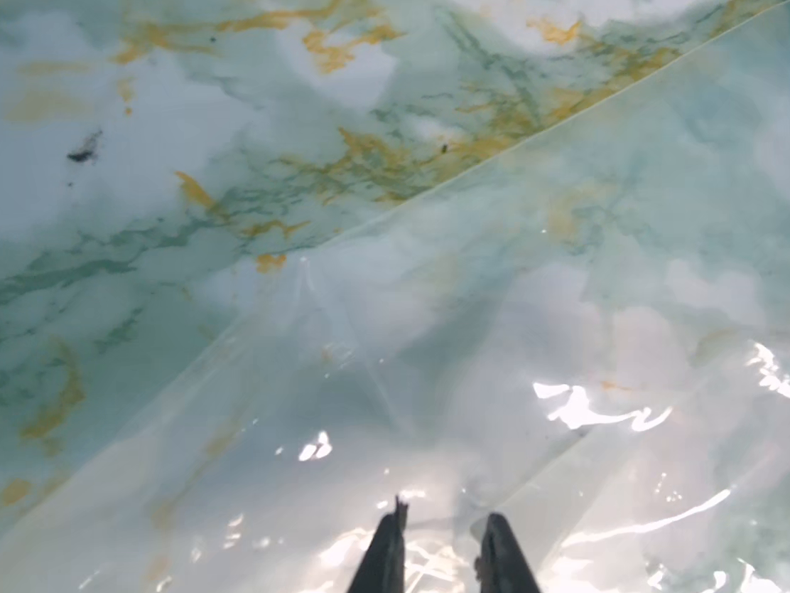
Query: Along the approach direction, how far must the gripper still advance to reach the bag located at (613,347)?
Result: 5.7 cm
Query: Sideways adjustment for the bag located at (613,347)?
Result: 5.4 cm right
